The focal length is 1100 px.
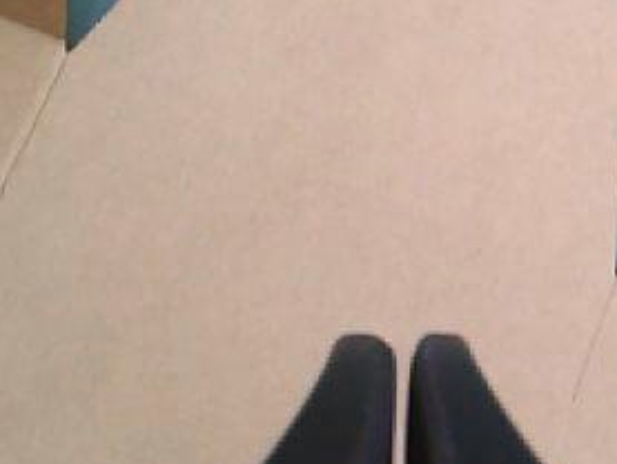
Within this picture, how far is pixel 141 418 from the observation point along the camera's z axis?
1.102 feet

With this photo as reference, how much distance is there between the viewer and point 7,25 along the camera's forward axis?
1.100ft

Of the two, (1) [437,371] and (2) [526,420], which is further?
(2) [526,420]

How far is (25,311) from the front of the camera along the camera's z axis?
33.4 centimetres

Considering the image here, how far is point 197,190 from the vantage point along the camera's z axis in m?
0.340

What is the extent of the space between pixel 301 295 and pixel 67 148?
8.3 cm

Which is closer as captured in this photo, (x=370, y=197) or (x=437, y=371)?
(x=437, y=371)

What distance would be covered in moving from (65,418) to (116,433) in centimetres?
1.5

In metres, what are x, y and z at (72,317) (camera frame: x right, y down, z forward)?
(-0.069, 0.025, 0.335)

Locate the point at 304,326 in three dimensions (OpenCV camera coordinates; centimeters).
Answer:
(-0.1, 2.9, 34.1)

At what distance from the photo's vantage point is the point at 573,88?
34.9cm

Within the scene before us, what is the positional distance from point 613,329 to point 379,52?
4.52 inches

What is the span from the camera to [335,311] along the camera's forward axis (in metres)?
0.342

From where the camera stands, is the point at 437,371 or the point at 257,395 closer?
the point at 437,371

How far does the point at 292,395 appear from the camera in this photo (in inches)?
13.39

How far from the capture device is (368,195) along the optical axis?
34.4 cm

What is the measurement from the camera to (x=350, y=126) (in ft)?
1.128

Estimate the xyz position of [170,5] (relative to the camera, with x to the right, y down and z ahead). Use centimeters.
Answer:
(-4.3, -7.0, 34.0)

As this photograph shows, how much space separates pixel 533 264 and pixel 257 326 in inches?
3.49

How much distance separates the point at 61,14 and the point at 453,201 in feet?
0.434
